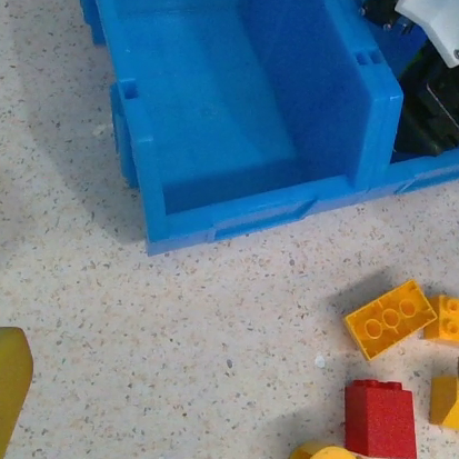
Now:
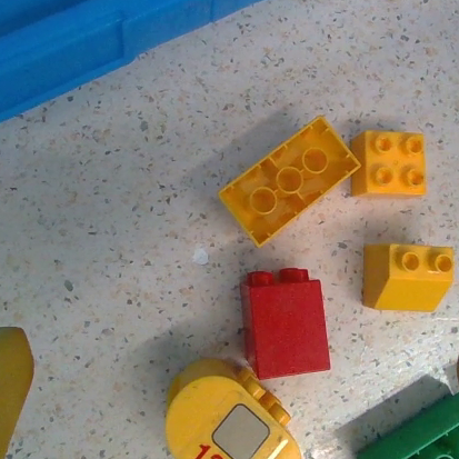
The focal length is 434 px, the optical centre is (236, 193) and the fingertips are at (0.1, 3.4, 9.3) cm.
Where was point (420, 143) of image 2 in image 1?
out of view
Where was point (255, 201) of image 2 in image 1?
[368, 328]
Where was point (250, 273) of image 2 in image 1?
[355, 380]
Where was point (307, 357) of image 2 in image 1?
[400, 446]
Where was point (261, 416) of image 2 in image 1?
out of view
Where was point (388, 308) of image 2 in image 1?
[450, 428]
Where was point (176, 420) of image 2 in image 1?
out of view
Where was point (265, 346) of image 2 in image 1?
[372, 432]
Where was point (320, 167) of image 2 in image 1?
[410, 313]
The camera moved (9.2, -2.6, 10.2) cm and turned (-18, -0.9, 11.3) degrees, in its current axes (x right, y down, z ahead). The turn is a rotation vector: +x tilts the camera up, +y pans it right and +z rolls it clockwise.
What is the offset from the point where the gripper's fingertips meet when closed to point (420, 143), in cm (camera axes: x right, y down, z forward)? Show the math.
In image 1: out of view, so can't triangulate
Estimated depth: about 21.2 cm
Right of the camera = (x - centre x) * depth / focal length = (420 - 236) * 21.2 / 434 = 9.0 cm
Down from the camera = (y - centre y) * depth / focal length = (143 - 193) * 21.2 / 434 = -2.4 cm
Offset = (right, down, depth) - fingertips = (9.0, -2.4, 21.2) - (0.1, 3.4, 9.3) = (8.9, -5.8, 11.9) cm
Between the fingers? no
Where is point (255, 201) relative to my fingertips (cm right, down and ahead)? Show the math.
In image 1: (368, 328)
Lens distortion: small
Corrected for the turn = (368, 328) rotated by (18, 0.9, -11.3) degrees = (381, 161)
Disparity in x = 381 - 255 = 126 px
Pixels from centre = 381 - 236 = 145 px
Depth = (focal length * move right - pixels from centre * move ahead) / disparity = (434 * 9.2 - 145 * 10.2) / 126 = (3992.8 - 1479) / 126 = 2513.8 / 126 = 20.0 cm
Right of the camera = (x - centre x) * depth / focal length = (255 - 236) * 20.0 / 434 = 0.9 cm
Down from the camera = (y - centre y) * depth / focal length = (201 - 193) * 20.0 / 434 = 0.4 cm
Offset = (right, down, depth) - fingertips = (0.9, 0.4, 20.0) - (0.1, 3.4, 9.3) = (0.8, -3.0, 10.7) cm
Between the fingers? no
